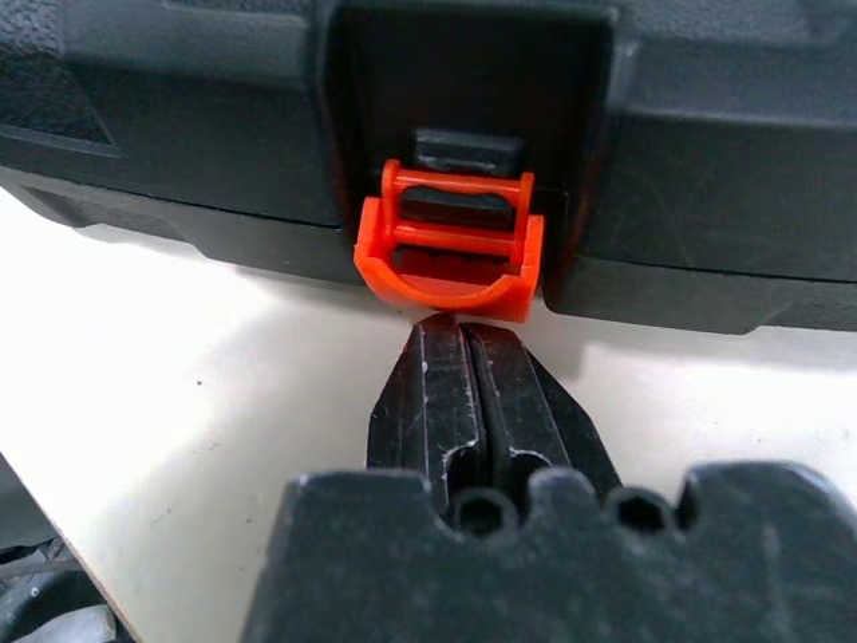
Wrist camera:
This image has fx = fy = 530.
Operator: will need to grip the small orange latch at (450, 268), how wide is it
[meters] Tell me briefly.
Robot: Probably around 0.027 m.
